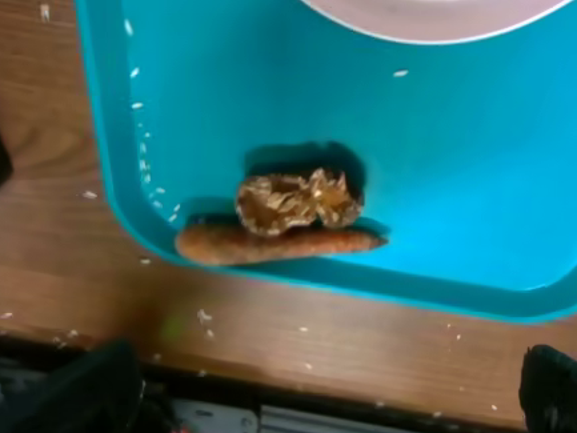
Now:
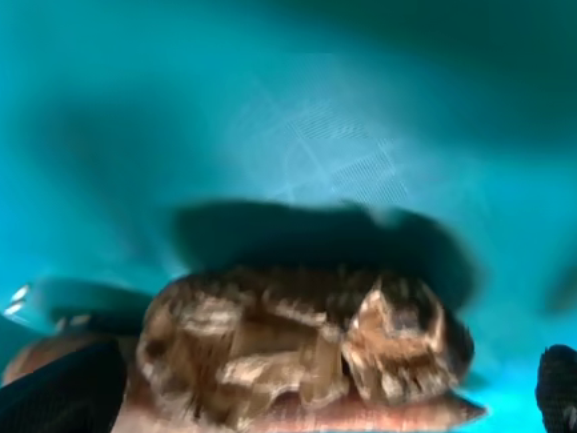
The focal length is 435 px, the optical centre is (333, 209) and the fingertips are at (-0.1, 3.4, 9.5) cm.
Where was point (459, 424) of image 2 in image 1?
[375, 247]
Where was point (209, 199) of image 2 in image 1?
[255, 145]
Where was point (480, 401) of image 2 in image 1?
[385, 237]
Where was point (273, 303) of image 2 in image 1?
[282, 176]
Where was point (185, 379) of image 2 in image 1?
[252, 212]
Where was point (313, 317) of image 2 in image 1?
[297, 179]
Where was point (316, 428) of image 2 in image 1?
[307, 246]
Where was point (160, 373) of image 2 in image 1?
[243, 210]
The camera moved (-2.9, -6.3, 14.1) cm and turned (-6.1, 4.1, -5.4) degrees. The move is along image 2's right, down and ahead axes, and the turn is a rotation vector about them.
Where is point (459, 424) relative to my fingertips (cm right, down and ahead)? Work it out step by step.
In image 1: (375, 247)
Lens distortion: small
With the camera's turn undone = (375, 247) rotated by (6.1, -4.1, 5.4) degrees = (342, 203)
Disparity in y = 203 - 424 = -221 px
Pixels from centre = 203 - 209 = -6 px
Depth = (focal length * move down - pixels from centre * move ahead) / disparity = (435 * (-6.3) - (-6) * 14.1) / (-221) = (-2740.5 - (-84.6)) / (-221) = -2655.9 / (-221) = 12.0 cm
Right of the camera = (x - centre x) * depth / focal length = (459 - 333) * 12.0 / 435 = 3.5 cm
Down from the camera = (y - centre y) * depth / focal length = (424 - 209) * 12.0 / 435 = 5.9 cm
From the fingertips = (right, down, depth) - fingertips = (3.5, 5.9, 12.0) - (-0.1, 3.4, 9.5) = (3.6, 2.5, 2.5) cm
Would the fingertips close on that exact spot? no
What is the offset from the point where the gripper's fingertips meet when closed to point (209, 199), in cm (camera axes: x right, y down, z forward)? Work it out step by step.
In image 1: (255, 145)
Lens distortion: small
With the camera's turn undone = (255, 145) rotated by (6.1, -4.1, 5.4) degrees = (229, 87)
Disparity in y = 87 - 199 = -112 px
Pixels from centre = 87 - 209 = -122 px
Depth = (focal length * move down - pixels from centre * move ahead) / disparity = (435 * (-6.3) - (-122) * 14.1) / (-112) = (-2740.5 - (-1720.2)) / (-112) = -1020.3 / (-112) = 9.1 cm
Right of the camera = (x - centre x) * depth / focal length = (209 - 333) * 9.1 / 435 = -2.6 cm
Down from the camera = (y - centre y) * depth / focal length = (199 - 209) * 9.1 / 435 = -0.2 cm
From the fingertips = (right, down, depth) - fingertips = (-2.6, -0.2, 9.1) - (-0.1, 3.4, 9.5) = (-2.5, -3.6, -0.4) cm
Would the fingertips close on that exact spot? no
